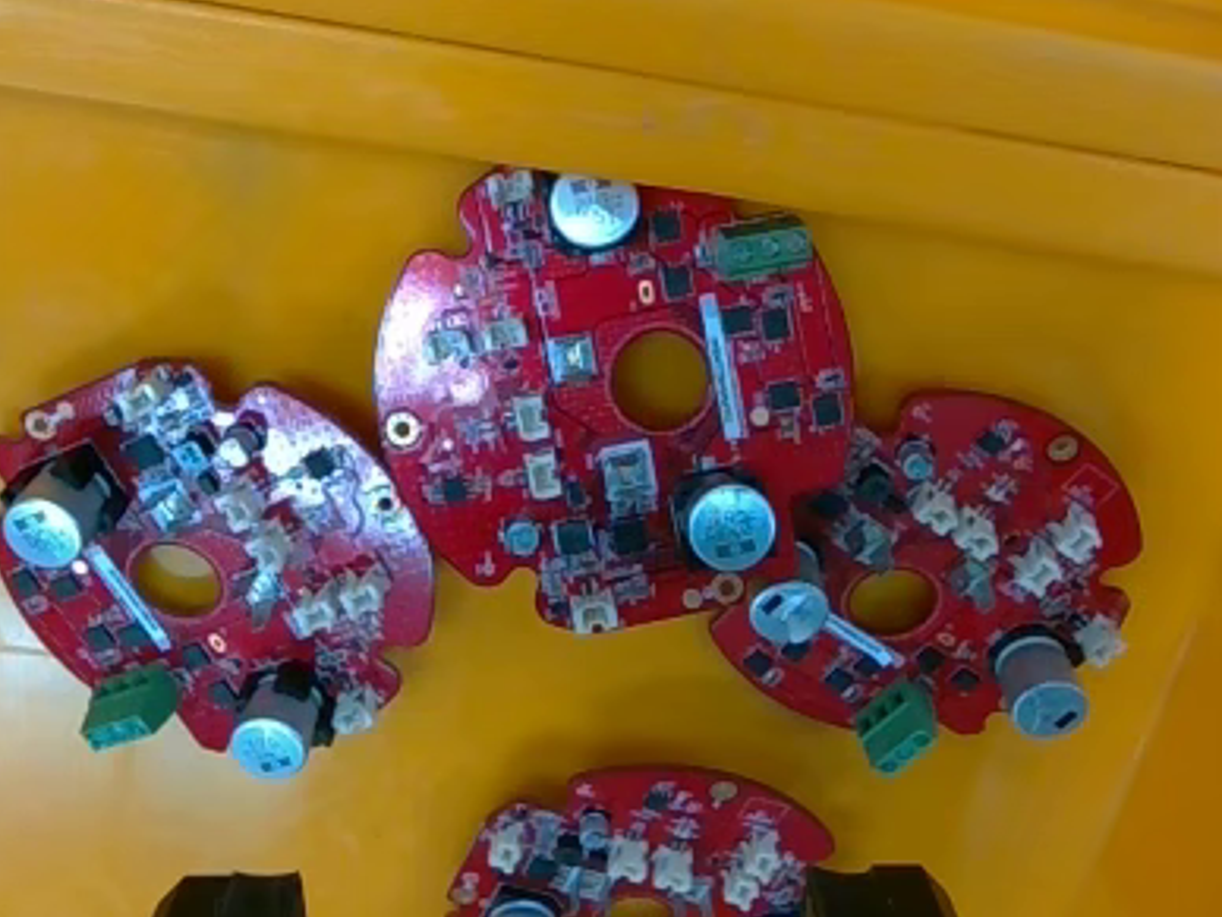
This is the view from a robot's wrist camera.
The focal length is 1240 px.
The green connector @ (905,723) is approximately 1.8 centimetres in width.
